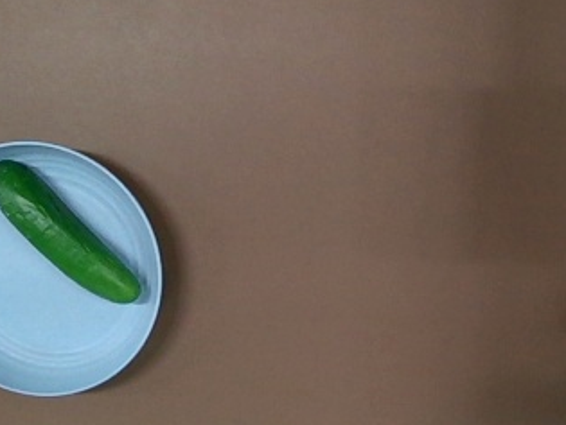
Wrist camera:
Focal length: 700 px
how far away is pixel (83, 11) from the camera in this shot
About 62.2 centimeters

what depth is pixel (530, 260) at
About 57.5 centimeters

I'd like the distance from the camera to pixel (365, 22).
About 57.8 centimeters

Work out how far pixel (446, 359) is from the camera's viewpoint.
About 60.0 centimeters

Roughly how far is pixel (530, 260) from pixel (83, 11) in the actual scene?
About 44.1 centimeters

